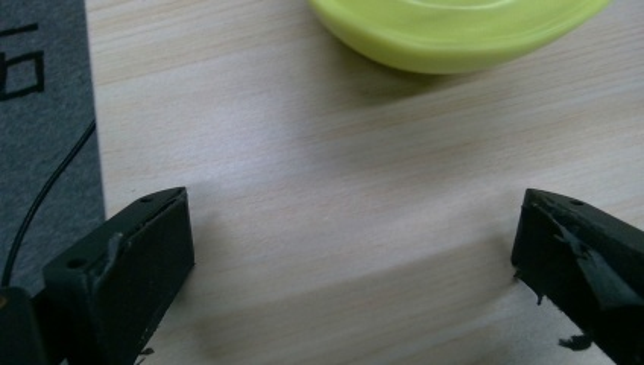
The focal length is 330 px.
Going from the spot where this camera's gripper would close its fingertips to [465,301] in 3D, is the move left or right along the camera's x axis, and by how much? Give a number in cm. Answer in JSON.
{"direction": "right", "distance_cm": 3.1}

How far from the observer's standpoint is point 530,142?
0.10 m

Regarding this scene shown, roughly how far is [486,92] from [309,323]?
0.09 m

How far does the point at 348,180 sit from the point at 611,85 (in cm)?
9.5

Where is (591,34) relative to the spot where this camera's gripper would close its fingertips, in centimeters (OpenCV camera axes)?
(8.6, -6.0, 0.2)

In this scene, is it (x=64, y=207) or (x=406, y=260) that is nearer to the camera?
(x=406, y=260)

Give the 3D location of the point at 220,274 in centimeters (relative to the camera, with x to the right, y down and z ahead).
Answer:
(-2.9, 2.7, 9.6)

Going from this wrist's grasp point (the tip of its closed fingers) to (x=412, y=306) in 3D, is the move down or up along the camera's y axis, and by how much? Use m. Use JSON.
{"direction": "down", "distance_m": 0.028}

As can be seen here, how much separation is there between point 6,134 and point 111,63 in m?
0.96

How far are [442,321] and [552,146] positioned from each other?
6.6 cm

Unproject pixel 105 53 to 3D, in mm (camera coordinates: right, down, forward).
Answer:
(-76, -45, 114)

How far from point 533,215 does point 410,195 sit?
0.03 meters

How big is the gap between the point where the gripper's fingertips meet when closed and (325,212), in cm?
1.6

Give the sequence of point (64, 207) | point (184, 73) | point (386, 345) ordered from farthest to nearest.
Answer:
1. point (64, 207)
2. point (184, 73)
3. point (386, 345)

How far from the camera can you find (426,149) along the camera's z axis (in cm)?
10.5

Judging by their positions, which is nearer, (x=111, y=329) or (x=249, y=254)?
(x=111, y=329)

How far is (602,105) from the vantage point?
0.11m

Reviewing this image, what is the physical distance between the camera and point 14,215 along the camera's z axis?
73.8 centimetres

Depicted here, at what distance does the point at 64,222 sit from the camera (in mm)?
734

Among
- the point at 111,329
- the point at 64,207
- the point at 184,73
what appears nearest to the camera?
the point at 111,329

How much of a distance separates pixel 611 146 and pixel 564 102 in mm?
20

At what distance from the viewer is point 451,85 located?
11.1cm

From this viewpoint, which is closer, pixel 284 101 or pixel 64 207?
pixel 284 101

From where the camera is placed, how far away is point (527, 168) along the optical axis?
10.3 cm

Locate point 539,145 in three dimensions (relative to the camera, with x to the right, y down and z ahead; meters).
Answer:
(0.070, -0.012, 0.105)

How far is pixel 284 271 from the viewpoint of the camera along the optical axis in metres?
0.10

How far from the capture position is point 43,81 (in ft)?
2.70
